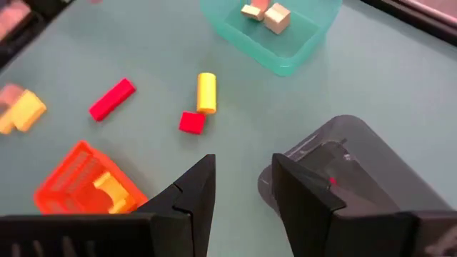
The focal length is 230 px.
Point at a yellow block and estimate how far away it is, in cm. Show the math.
Location: (207, 103)
Edges: (206, 73), (206, 113)
Apparent span = 113 - 73 = 40 px
True span ~ 6.5 cm
Depth = focal length * true span / apparent span = 230 * 6.5 / 40 = 37.4 cm
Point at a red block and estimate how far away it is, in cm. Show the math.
Location: (119, 93)
Edges: (92, 116), (130, 83)
Apparent span = sqrt((130 - 92)**2 + (116 - 83)**2) = 50 px
True span ~ 9.0 cm
Depth = focal length * true span / apparent span = 230 * 9.0 / 50 = 41.4 cm
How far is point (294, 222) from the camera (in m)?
0.082
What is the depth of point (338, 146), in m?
0.325
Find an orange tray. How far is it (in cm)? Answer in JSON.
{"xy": [67, 195], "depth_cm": 38.0}
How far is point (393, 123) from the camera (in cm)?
31.8
